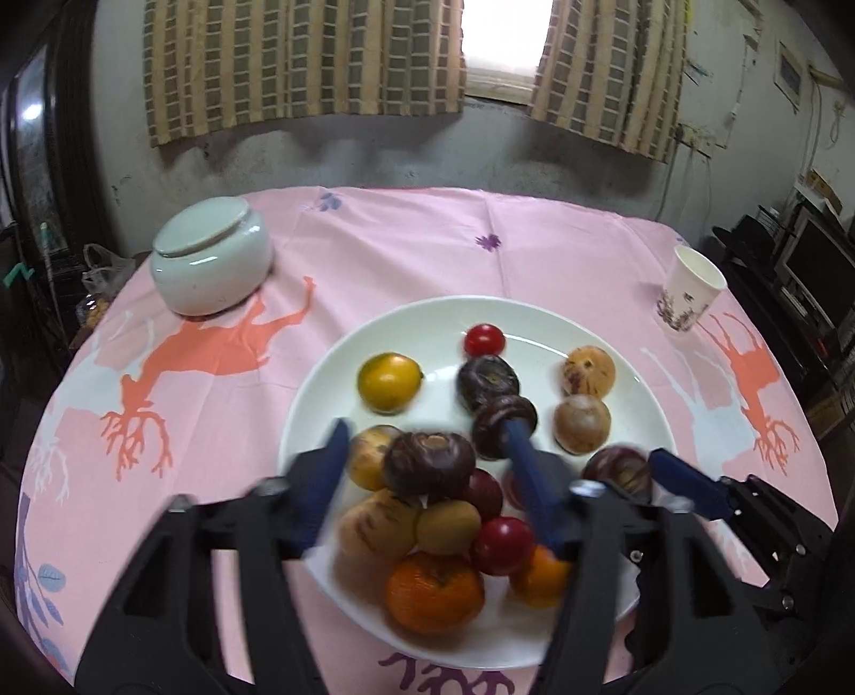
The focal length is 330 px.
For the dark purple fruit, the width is 0.040m.
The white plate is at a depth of 0.253m.
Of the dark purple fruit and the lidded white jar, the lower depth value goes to the dark purple fruit.
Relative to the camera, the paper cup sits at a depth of 0.255m.
